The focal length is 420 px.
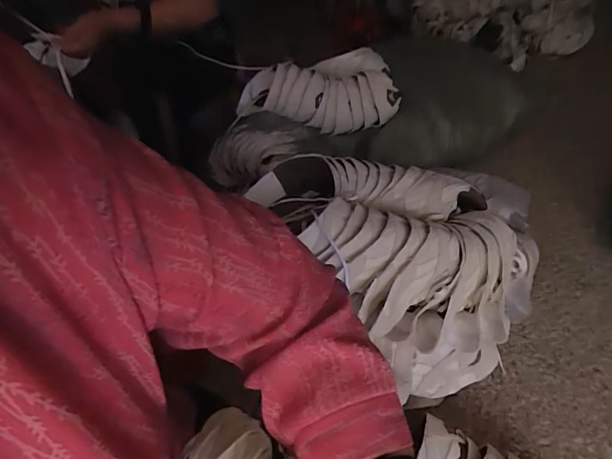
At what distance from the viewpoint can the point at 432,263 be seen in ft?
1.914

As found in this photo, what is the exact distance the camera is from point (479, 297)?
612 millimetres

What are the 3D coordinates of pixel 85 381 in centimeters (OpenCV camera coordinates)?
(-10.9, 7.6, 21.3)

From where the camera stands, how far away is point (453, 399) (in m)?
0.776

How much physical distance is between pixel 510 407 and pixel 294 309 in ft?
2.266

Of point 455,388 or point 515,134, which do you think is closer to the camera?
point 455,388

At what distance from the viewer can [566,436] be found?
71.5 centimetres

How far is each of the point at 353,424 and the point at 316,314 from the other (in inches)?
2.61

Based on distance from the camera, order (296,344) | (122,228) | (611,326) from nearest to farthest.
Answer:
(122,228) < (296,344) < (611,326)

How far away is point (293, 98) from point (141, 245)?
798 millimetres

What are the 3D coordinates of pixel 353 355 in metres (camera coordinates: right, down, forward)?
(0.029, 0.076, 0.250)

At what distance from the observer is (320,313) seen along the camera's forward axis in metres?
0.263

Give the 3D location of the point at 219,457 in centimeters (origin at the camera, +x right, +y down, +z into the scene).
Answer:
(-7.6, 20.1, 37.2)

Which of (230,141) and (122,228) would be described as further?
(230,141)

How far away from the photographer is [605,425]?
0.721 meters

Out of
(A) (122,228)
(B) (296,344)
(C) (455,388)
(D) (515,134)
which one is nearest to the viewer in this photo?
(A) (122,228)

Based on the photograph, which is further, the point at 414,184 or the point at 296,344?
the point at 414,184

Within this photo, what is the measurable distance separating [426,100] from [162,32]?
0.658 metres

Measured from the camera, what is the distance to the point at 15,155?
0.547 feet

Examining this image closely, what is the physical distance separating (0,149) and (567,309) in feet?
3.332

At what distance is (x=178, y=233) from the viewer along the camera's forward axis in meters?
0.219

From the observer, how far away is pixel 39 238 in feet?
0.600

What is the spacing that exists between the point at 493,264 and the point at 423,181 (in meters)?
0.182
